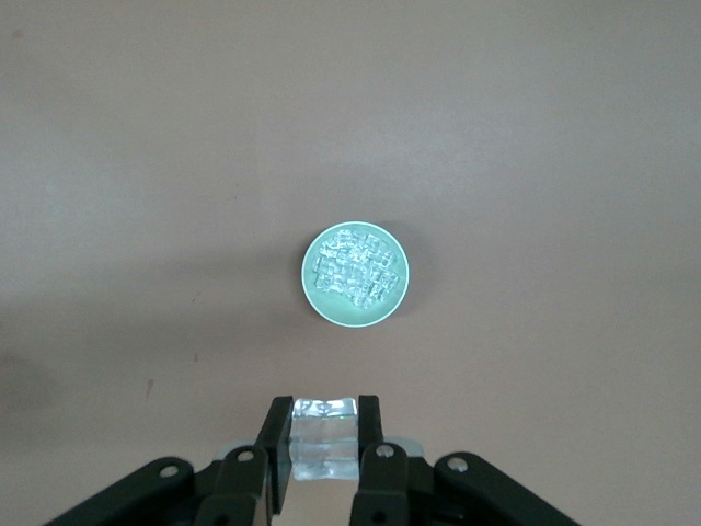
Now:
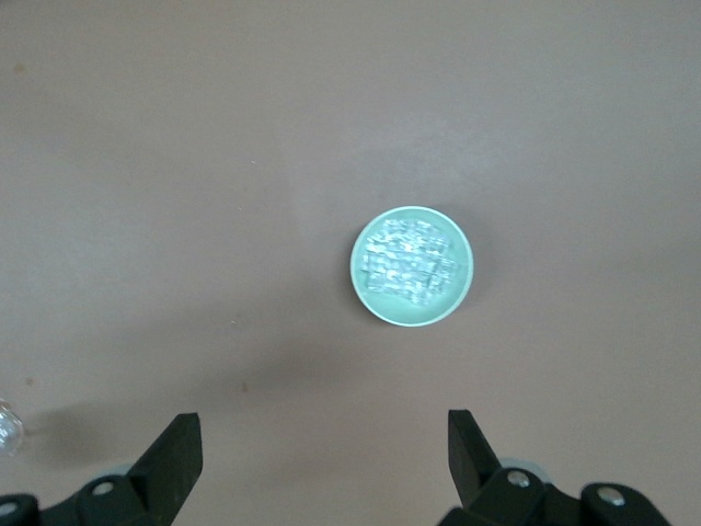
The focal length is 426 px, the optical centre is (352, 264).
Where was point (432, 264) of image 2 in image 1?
[375, 274]
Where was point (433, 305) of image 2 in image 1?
[371, 309]
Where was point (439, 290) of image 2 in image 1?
[378, 298]
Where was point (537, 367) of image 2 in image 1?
[456, 375]
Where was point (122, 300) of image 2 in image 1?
[92, 265]
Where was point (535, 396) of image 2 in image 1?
[451, 400]
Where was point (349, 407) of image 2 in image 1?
[287, 387]
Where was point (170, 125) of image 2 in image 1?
[156, 112]
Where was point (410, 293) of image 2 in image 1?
[352, 296]
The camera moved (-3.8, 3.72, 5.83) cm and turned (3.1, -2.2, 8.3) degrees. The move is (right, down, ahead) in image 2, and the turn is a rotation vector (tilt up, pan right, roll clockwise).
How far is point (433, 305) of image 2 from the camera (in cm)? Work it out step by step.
In image 1: (371, 309)
Lens distortion: small
Without the rotation = (371, 309) rotated by (-3.1, 2.2, -8.3) degrees = (396, 328)
Disparity in x = 396 - 433 = -37 px
Pixels from centre = 396 - 352 = 44 px
Depth = (focal length × move right - pixels from centre × move ahead) / disparity = (426 × (-3.8) - 44 × 5.83) / (-37) = (-1618.8 - 256.52) / (-37) = -1875.32 / (-37) = 50.7 cm
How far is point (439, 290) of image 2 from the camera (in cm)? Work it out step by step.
In image 1: (378, 298)
Lens distortion: small
Without the rotation = (378, 298) rotated by (-3.1, 2.2, -8.3) degrees = (401, 316)
Disparity in x = 401 - 439 = -38 px
Pixels from centre = 401 - 352 = 49 px
Depth = (focal length × move right - pixels from centre × move ahead) / disparity = (426 × (-3.8) - 49 × 5.83) / (-38) = (-1618.8 - 285.67) / (-38) = -1904.47 / (-38) = 50.1 cm
